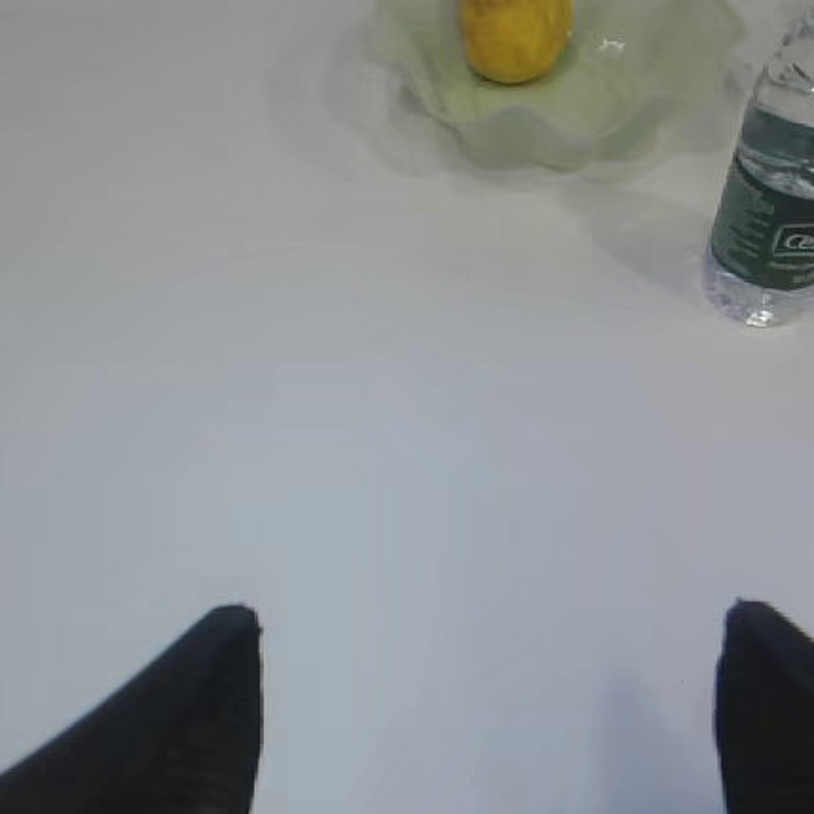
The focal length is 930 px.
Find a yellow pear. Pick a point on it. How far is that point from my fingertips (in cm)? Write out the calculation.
Where the fingertips would meet: pixel (488, 670), depth ≈ 12.0 cm
Yellow pear: pixel (515, 38), depth ≈ 55.7 cm
Ahead = object depth − fingertip depth = 55.7 − 12.0 = 43.7 cm
Right of the fingertips ≈ 2.4 cm
Down from the fingertips ≈ -26.1 cm
Distance = √(ahead² + right² + down²) = √(43.7² + 2.4² + (-26.1)²) = 51.0 cm
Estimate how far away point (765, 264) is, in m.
0.432
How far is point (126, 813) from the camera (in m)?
0.078
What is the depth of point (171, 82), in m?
0.579
